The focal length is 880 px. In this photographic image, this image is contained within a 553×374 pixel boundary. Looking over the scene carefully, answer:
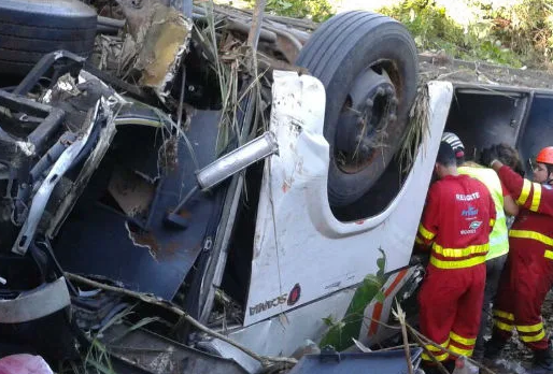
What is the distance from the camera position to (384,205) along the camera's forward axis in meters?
4.51

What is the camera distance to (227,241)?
336 cm

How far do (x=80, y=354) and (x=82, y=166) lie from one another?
2.08ft

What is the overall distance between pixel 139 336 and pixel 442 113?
7.08 ft

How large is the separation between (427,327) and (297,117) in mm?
1949

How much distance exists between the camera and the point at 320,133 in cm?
360

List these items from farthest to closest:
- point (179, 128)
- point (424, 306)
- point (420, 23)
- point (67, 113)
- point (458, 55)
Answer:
point (420, 23) → point (458, 55) → point (424, 306) → point (179, 128) → point (67, 113)

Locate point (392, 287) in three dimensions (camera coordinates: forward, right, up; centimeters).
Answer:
(464, 61, -53)

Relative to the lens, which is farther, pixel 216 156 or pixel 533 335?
pixel 533 335

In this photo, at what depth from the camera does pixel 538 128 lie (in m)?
6.33

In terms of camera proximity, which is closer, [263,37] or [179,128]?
[179,128]

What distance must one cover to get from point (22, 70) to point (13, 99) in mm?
439

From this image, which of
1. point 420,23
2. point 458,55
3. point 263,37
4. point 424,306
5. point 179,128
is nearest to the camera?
point 179,128

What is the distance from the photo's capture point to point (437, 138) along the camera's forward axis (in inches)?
179

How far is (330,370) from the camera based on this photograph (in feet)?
10.4

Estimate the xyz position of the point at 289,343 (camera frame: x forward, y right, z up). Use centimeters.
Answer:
(384, 6, -69)

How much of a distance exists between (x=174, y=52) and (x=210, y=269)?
2.79ft

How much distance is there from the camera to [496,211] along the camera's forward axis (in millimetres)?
5189

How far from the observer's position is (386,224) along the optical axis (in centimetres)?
437

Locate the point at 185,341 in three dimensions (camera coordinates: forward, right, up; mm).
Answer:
(3222, -335, -569)

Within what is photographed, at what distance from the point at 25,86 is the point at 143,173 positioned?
667 millimetres

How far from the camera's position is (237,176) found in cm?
332

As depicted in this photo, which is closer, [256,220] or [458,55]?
[256,220]
